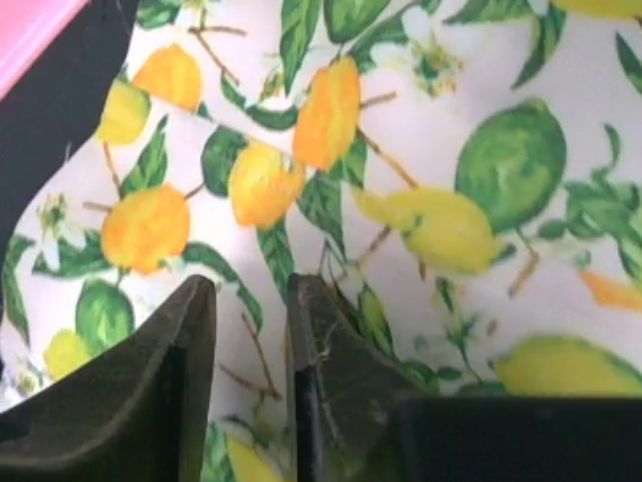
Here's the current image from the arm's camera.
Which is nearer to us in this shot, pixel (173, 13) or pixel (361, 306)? pixel (361, 306)
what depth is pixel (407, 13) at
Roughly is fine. 149 millimetres
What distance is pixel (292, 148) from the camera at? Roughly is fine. 163 millimetres
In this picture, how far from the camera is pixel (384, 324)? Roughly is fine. 151 millimetres
